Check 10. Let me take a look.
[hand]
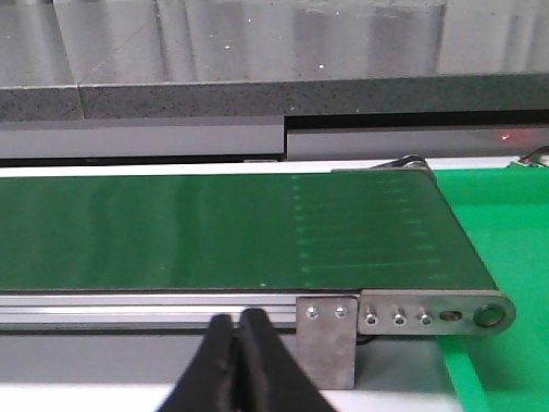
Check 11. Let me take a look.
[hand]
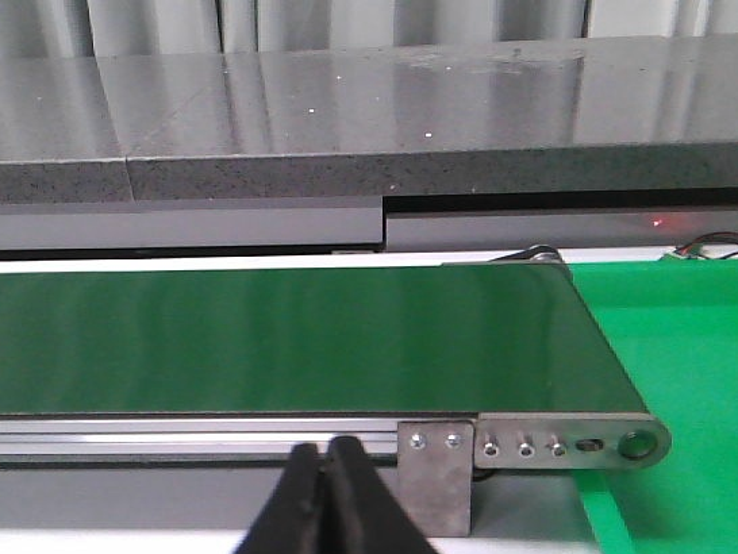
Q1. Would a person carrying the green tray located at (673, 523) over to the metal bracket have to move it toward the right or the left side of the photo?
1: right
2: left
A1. 2

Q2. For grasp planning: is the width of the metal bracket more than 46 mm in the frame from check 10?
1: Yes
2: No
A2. 2

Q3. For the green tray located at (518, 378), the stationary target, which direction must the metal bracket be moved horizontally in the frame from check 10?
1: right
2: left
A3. 1

